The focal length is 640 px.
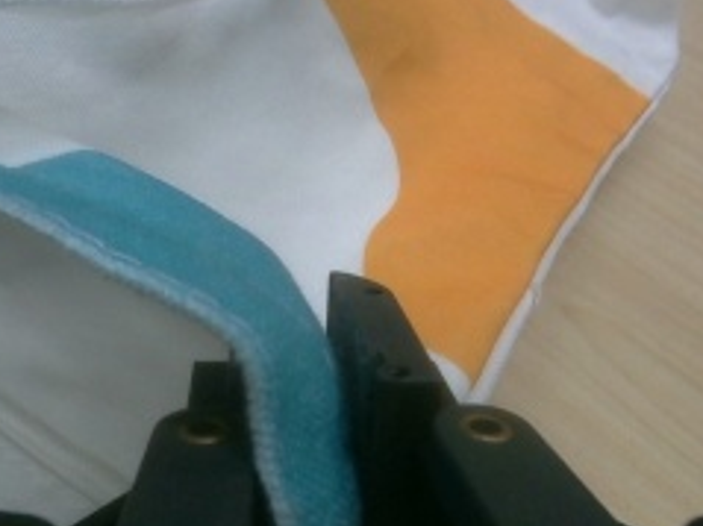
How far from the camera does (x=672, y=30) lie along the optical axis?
0.345 meters

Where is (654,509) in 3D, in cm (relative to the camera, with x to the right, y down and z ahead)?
(8.4, 7.0, 19.4)

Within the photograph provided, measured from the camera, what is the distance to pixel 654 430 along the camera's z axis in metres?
0.211

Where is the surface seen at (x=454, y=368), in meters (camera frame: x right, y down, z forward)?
(0.029, 0.031, 0.192)

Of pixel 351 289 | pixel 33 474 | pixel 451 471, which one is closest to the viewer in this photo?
pixel 451 471

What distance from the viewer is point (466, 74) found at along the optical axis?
0.282m

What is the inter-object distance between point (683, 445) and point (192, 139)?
0.183 metres

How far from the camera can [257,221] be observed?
209 millimetres

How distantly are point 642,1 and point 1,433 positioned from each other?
1.131 feet

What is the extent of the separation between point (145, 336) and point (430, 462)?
10.2 centimetres

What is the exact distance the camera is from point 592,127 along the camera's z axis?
0.286m

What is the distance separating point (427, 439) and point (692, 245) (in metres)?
0.234

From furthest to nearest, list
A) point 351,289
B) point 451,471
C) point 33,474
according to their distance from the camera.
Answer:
point 33,474 > point 351,289 > point 451,471

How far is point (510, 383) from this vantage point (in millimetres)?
201

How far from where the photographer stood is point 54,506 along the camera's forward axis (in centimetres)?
13.8

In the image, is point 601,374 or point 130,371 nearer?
point 130,371

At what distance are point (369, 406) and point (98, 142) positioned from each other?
15.1 centimetres

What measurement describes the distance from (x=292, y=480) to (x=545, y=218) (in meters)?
0.191

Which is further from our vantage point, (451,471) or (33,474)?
(33,474)

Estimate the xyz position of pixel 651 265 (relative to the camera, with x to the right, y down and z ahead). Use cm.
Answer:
(10.8, 0.1, 25.5)

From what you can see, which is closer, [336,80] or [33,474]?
[33,474]

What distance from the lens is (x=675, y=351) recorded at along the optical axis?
0.768 feet

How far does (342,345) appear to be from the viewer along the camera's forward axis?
0.291 ft
